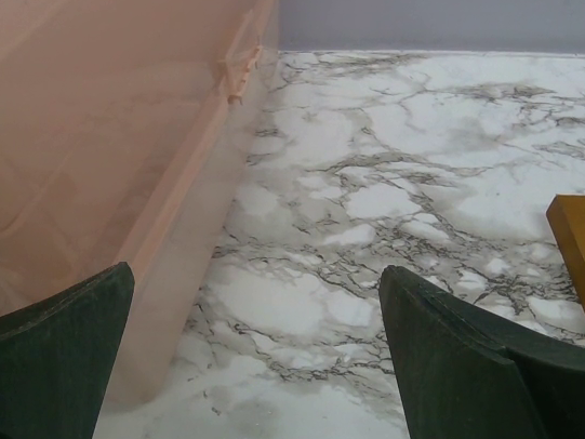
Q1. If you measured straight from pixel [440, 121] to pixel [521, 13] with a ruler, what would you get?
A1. 0.180 m

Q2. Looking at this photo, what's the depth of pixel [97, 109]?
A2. 0.164 m

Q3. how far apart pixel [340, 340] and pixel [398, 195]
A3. 0.140 m

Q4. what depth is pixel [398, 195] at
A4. 0.353 m

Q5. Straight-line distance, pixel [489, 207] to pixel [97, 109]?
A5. 0.294 m

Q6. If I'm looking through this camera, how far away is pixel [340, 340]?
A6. 0.270 m

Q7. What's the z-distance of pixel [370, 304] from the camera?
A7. 0.286 m

